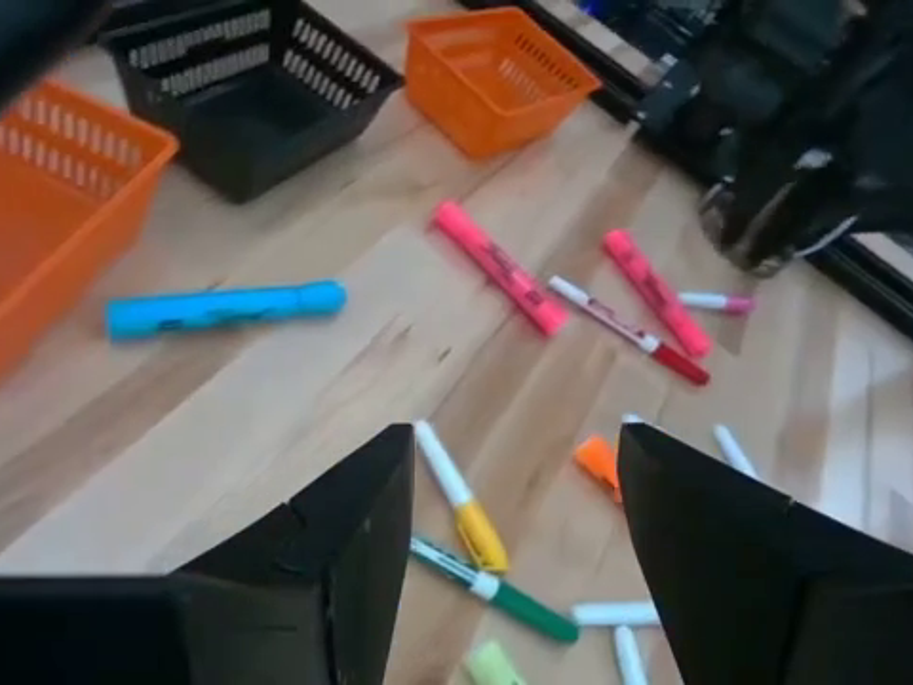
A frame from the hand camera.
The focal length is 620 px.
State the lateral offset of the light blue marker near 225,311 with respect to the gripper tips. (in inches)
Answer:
left 5 inches
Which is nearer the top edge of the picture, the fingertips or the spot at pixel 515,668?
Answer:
the fingertips
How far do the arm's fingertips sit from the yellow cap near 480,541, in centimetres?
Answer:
21 centimetres
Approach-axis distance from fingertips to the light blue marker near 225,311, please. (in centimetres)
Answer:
20 centimetres
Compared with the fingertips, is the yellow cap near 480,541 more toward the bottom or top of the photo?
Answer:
bottom
